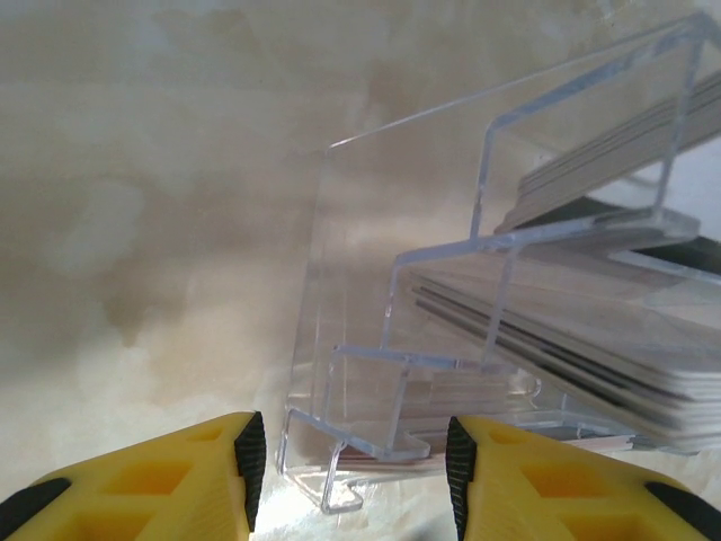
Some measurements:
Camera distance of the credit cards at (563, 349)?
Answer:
approximately 6.5 centimeters
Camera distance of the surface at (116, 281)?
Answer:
approximately 11.0 centimeters
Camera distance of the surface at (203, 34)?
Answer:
approximately 11.4 centimeters
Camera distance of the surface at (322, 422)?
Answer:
approximately 13.9 centimeters
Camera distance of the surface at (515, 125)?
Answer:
approximately 17.0 centimeters
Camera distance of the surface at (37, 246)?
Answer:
approximately 10.2 centimeters
